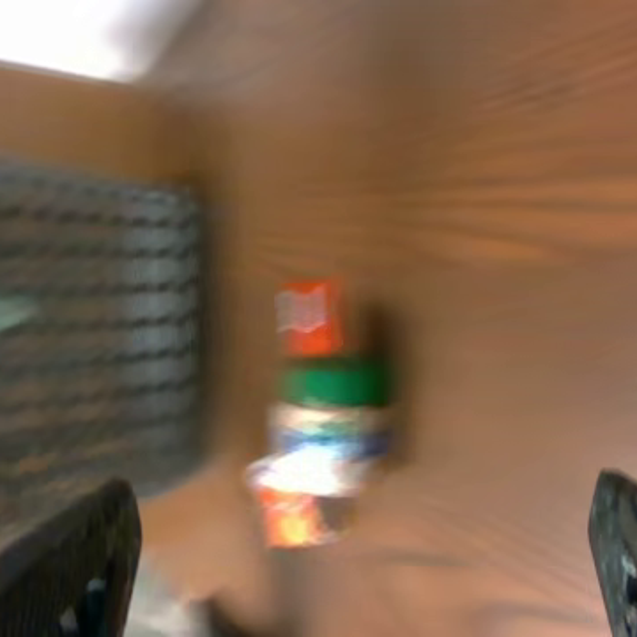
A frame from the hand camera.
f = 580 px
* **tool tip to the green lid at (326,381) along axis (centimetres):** 24.5
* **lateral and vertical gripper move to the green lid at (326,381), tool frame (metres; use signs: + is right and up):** (-0.019, -0.119)
